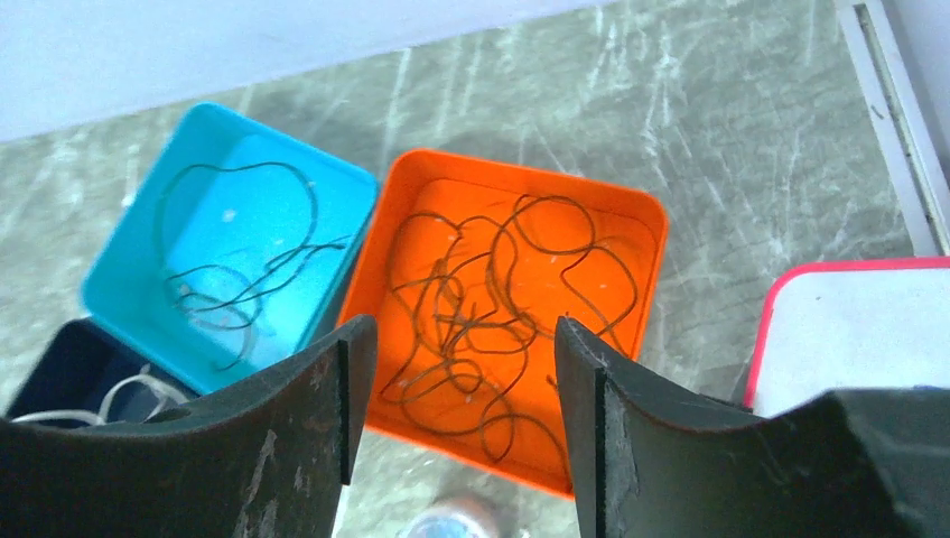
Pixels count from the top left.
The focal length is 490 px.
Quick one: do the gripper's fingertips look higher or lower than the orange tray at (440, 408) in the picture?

In the picture, the gripper's fingertips appear higher than the orange tray at (440, 408).

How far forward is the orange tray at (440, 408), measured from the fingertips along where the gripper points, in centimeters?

About 6.3cm.

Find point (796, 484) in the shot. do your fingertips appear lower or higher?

In the shot, the fingertips appear higher than point (796, 484).

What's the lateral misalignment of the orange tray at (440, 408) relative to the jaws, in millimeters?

Approximately 25mm to the left.

